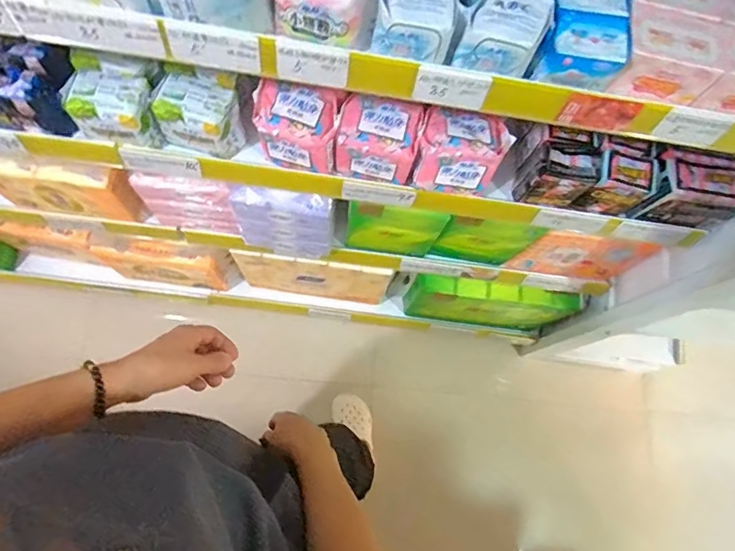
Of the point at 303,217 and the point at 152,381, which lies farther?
the point at 303,217

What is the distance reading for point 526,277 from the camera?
0.999 metres

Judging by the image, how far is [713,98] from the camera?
479 mm

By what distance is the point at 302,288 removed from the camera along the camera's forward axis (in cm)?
120.0

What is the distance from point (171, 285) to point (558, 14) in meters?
1.062

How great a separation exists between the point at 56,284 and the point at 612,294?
4.510 feet

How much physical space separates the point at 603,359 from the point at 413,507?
0.682m

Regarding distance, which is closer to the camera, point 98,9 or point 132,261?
point 98,9

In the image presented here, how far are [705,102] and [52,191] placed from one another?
984 millimetres

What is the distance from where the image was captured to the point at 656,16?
1.532ft

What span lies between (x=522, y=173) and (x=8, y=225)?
3.564ft

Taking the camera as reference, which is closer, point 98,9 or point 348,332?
point 98,9

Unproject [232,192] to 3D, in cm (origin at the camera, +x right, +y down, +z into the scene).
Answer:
(-22.2, -13.7, 79.1)

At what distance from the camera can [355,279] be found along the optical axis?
1.119 metres

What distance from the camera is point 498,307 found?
1.105 m

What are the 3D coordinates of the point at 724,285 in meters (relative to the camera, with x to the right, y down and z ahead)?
(0.511, 0.015, 0.688)

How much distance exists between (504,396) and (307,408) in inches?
22.49

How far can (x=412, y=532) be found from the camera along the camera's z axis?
1.375 meters

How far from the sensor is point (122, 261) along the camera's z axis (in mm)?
1116

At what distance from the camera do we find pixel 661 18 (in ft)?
1.535

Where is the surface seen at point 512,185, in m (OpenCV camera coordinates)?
(0.221, -0.136, 0.730)

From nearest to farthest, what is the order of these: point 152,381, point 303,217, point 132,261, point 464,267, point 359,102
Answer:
1. point 152,381
2. point 359,102
3. point 303,217
4. point 464,267
5. point 132,261

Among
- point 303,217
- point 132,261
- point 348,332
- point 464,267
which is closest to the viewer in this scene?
point 303,217
